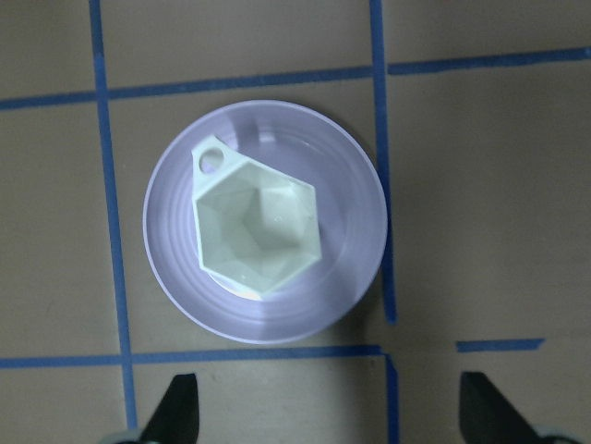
Prompt: What's the distance from my viewpoint to pixel [107, 44] (m)? A rough figure will do. Answer in a sentence.
Response: The z-distance from the camera to pixel [107, 44] is 0.39 metres.

Prompt: In this picture, how far from the camera is pixel [186, 43] (m)? A rough figure will do. Answer in a sentence.
Response: In this image, the depth of pixel [186, 43] is roughly 0.38 metres.

Prompt: what is distance of pixel [28, 104] to the camera
[m] A rough figure will do. Answer in a sentence.
Response: In camera coordinates, pixel [28, 104] has a depth of 0.40 metres.

Prompt: I'd like the distance from the camera to pixel [339, 373]. [m] A rough figure will do. Answer in a sentence.
Response: The camera sees pixel [339, 373] at a depth of 0.41 metres.

